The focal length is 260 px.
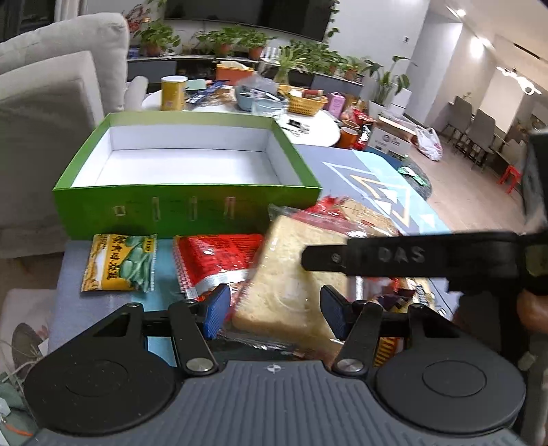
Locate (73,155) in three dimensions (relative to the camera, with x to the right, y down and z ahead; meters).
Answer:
(-0.365, -0.136, 0.348)

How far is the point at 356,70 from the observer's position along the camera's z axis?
232.9 centimetres

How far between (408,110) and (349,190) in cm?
405.7

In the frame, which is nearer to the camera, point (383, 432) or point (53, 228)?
point (383, 432)

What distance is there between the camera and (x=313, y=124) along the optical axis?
2.897 feet

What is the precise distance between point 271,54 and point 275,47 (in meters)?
0.09

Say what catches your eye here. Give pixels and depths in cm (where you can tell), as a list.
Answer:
- yellow-green pea packet (120, 262): 20.1 cm
- yellow can (173, 93): 68.4 cm
- red packet (216, 261): 18.6 cm
- beige sofa (51, 103)
- empty green box (185, 206): 22.9 cm

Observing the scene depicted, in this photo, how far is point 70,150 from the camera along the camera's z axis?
33.2 cm

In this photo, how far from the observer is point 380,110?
2.59 metres

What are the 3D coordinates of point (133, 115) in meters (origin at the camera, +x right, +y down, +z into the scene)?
(-0.212, -0.173, 0.319)

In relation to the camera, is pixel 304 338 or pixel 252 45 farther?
pixel 252 45

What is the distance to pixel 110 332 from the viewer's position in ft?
0.24

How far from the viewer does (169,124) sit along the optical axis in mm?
349

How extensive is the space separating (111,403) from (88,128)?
42.9 centimetres

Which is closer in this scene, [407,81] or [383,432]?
[383,432]

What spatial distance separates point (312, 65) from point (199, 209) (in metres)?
2.56

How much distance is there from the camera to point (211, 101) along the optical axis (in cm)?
84.0

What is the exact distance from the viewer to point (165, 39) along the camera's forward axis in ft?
5.03
